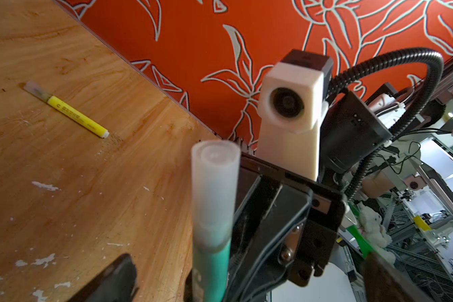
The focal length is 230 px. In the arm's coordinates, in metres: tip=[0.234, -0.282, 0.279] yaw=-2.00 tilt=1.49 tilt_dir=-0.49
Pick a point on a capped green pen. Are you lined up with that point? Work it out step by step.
Capped green pen: at (209, 283)
Going straight down, the gripper lands at: (226, 279)
Error right in the image ≈ -0.009 m
Error up in the image ≈ -0.004 m
Image right, in the arm's axes = (cos(yaw), sin(yaw)) = (cos(-2.00), sin(-2.00)) = (-0.416, -0.909)
Image up, in the arm's axes = (-sin(yaw), cos(yaw)) = (0.909, -0.416)
Move = error right × image right + error up × image up = -0.009 × (-0.416, -0.909) + (-0.004) × (0.909, -0.416) = (0.000, 0.010) m
Target = tip + move = (0.234, -0.282) + (0.000, 0.010) = (0.234, -0.272) m
Length of the move = √(0.000² + 0.010²) = 0.010 m
Lined up (within 0.02 m)? 0.010 < 0.02, so yes
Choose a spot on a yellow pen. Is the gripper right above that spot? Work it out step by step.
Yellow pen: at (76, 114)
Going straight down, the gripper lands at: (226, 279)
Error right in the image ≈ -0.164 m
Error up in the image ≈ 0.291 m
Image right, in the arm's axes = (cos(yaw), sin(yaw)) = (cos(-2.00), sin(-2.00)) = (-0.416, -0.909)
Image up, in the arm's axes = (-sin(yaw), cos(yaw)) = (0.909, -0.416)
Move = error right × image right + error up × image up = -0.164 × (-0.416, -0.909) + 0.291 × (0.909, -0.416) = (0.333, 0.028) m
Target = tip + move = (0.234, -0.282) + (0.333, 0.028) = (0.567, -0.254) m
Length of the move = √(0.333² + 0.028²) = 0.334 m
Lined up (within 0.02 m)? 0.334 ≥ 0.02, so no
